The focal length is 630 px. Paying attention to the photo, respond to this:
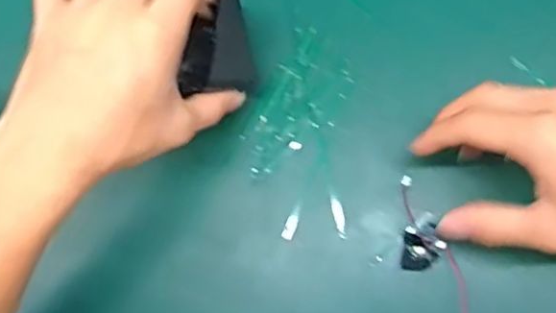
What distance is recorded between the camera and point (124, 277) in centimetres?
43.3

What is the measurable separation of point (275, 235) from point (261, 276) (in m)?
0.028

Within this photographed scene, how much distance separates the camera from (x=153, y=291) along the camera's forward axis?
42.9 centimetres

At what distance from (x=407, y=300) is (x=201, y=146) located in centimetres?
17.0

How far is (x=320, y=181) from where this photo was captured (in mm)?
426

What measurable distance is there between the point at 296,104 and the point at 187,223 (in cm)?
10.5

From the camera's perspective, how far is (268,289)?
1.386 feet

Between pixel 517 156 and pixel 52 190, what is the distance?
0.225 meters

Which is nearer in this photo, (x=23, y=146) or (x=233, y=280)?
(x=23, y=146)

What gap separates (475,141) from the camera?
0.317 meters

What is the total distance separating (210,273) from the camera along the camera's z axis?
16.90 inches

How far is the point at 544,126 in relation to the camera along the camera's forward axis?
28.6cm

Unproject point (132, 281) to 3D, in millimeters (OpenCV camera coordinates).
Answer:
(-89, 79, 431)

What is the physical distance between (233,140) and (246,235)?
0.209ft

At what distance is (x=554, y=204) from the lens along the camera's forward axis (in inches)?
11.40

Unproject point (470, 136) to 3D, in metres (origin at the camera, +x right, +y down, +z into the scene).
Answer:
(0.101, -0.010, 0.319)

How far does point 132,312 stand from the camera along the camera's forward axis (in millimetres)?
426

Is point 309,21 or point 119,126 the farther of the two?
point 309,21

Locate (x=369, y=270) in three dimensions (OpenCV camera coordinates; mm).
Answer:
(60, 73, 407)

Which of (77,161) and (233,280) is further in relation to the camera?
(233,280)

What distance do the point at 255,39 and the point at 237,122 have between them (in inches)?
2.34
